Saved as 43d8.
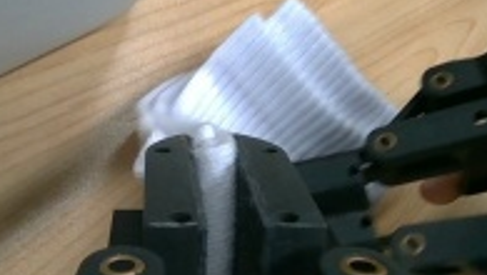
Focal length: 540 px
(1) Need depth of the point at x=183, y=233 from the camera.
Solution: 3.2 inches
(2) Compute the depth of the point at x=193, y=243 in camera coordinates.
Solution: 3.2 inches
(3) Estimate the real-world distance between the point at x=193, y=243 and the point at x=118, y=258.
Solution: 0.5 inches
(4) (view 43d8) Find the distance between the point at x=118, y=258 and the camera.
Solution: 2.9 inches
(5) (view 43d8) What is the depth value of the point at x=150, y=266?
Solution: 2.8 inches
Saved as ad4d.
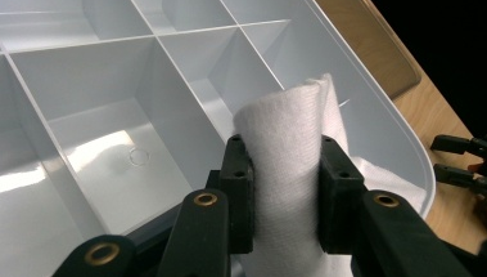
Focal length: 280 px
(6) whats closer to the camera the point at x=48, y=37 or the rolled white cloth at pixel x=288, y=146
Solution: The rolled white cloth at pixel x=288, y=146
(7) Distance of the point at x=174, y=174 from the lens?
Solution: 9.3 inches
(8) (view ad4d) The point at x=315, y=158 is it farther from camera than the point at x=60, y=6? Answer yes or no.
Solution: No
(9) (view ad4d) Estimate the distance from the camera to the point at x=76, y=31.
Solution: 10.2 inches
